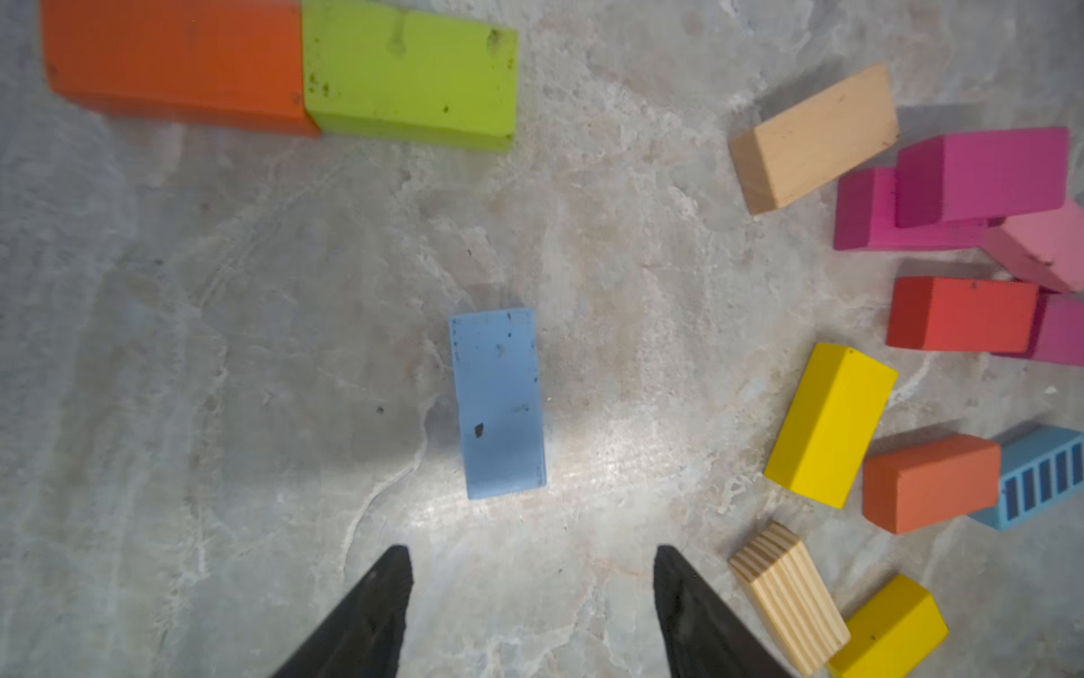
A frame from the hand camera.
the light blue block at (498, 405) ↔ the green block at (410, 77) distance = 3.8 inches
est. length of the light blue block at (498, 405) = 2.3 inches
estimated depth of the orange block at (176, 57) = 4.0 inches
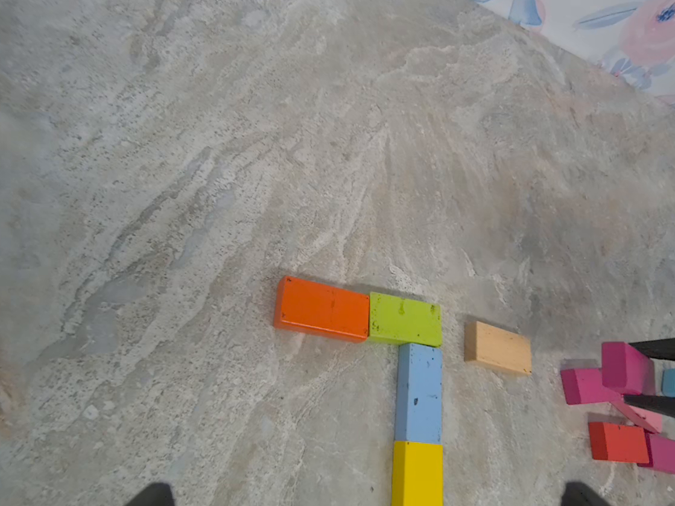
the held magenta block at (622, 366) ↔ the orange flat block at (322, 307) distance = 8.0 inches
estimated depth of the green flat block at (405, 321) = 11.2 inches
